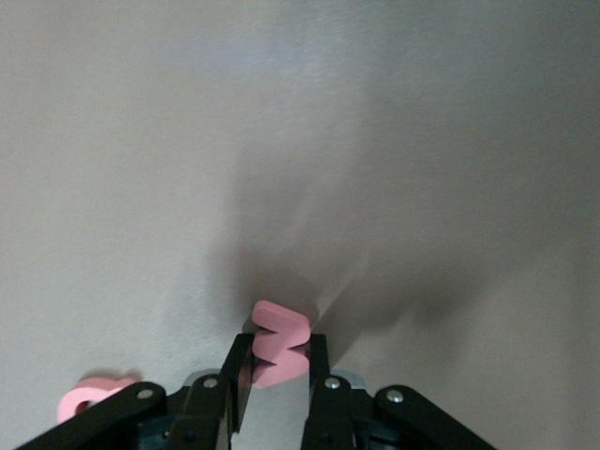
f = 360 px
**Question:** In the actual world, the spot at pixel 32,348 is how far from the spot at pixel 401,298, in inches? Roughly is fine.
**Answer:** 7

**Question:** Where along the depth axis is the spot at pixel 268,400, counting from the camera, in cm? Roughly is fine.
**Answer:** 16

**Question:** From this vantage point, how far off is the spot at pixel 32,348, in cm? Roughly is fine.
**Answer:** 17

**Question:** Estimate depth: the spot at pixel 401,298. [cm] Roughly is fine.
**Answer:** 15

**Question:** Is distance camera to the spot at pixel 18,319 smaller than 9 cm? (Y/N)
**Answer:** N

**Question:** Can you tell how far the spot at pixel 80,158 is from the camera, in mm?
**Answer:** 152

